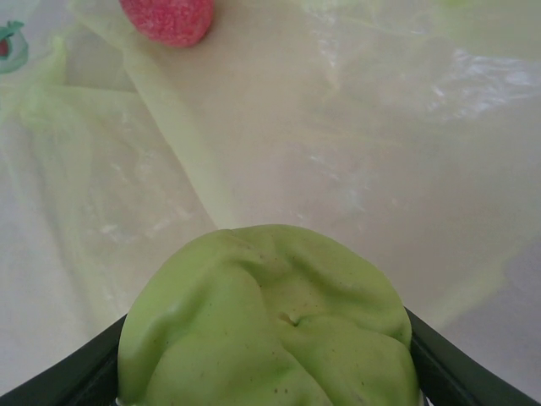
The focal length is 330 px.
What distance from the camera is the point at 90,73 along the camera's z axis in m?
0.271

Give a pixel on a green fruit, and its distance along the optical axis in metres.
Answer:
[265,326], 0.069 metres

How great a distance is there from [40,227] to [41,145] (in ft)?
0.233

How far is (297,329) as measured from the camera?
0.072m

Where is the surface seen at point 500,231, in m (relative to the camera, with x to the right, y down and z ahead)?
(0.104, 0.014, 0.148)

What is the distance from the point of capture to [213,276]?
0.074 metres

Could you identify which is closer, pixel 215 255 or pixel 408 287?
pixel 215 255

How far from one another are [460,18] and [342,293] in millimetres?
180

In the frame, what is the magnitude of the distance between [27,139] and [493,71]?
33.9 centimetres

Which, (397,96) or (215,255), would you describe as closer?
(215,255)

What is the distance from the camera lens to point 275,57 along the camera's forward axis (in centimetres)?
21.2

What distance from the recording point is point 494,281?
14.4 cm

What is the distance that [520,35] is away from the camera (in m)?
0.166

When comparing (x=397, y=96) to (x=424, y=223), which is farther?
(x=397, y=96)

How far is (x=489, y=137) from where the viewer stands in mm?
160

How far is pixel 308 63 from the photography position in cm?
20.3

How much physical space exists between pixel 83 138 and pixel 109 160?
0.123 ft

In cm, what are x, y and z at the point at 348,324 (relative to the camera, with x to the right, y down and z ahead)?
(1.8, 2.7, 7.3)
